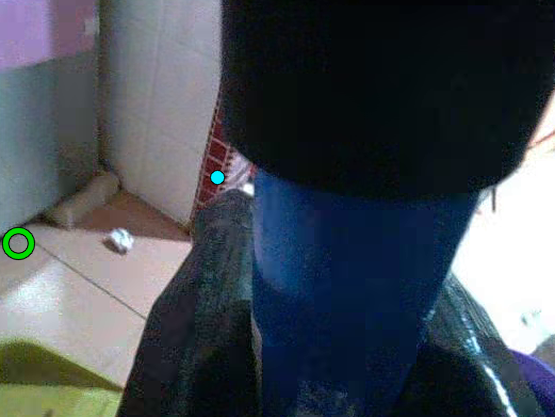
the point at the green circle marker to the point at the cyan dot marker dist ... 19 inches
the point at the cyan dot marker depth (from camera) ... 41 inches
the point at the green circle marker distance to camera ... 39 inches
